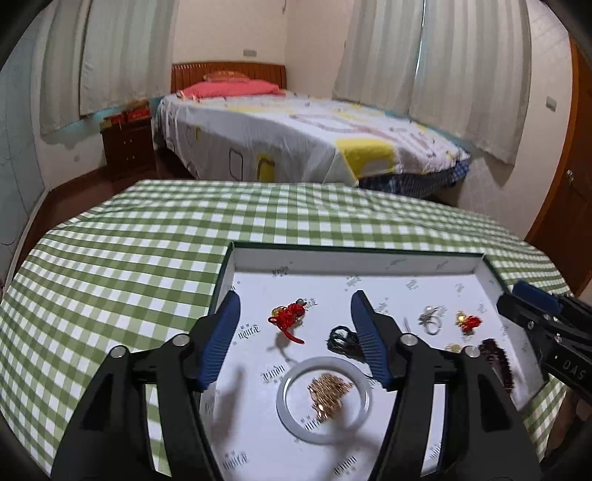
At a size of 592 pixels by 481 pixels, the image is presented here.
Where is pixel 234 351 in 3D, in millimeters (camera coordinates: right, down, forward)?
(-49, 89, 160)

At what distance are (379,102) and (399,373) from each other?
1981 mm

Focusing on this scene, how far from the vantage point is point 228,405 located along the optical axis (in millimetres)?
124

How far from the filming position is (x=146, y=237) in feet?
0.830

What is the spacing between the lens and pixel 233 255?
0.710 ft

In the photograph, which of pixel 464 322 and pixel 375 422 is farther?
pixel 464 322

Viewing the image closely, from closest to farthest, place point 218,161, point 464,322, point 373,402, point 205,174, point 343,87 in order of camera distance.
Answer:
point 373,402 < point 464,322 < point 218,161 < point 205,174 < point 343,87

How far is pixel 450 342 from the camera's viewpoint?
17.4cm

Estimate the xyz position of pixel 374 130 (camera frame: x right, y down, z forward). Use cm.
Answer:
(28.2, -38.9, 71.7)

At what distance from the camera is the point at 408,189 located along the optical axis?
73.0cm

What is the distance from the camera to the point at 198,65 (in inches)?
63.12

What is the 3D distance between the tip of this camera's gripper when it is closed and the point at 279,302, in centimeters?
7.9

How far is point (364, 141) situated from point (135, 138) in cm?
182.5

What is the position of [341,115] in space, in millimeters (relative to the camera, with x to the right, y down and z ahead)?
(199, -538, 881)

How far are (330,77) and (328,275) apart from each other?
2370mm

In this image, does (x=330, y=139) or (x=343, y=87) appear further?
(x=343, y=87)

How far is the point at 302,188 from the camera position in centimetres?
40.1

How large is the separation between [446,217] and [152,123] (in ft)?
7.244

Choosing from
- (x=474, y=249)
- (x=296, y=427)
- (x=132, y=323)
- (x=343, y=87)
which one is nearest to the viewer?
(x=296, y=427)

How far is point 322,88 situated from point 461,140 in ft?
4.942

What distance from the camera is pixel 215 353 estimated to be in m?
0.073

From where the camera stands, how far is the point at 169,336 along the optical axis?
0.160 metres

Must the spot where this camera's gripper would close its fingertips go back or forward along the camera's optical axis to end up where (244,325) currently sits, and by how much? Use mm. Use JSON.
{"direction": "forward", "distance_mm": 50}

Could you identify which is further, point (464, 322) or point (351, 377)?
point (464, 322)

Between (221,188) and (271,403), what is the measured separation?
14.88 inches

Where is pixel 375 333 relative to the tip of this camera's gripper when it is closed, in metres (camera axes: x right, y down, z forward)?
(0.032, 0.004, -0.048)

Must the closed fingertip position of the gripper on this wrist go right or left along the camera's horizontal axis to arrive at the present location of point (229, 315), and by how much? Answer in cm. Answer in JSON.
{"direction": "left", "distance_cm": 3.0}
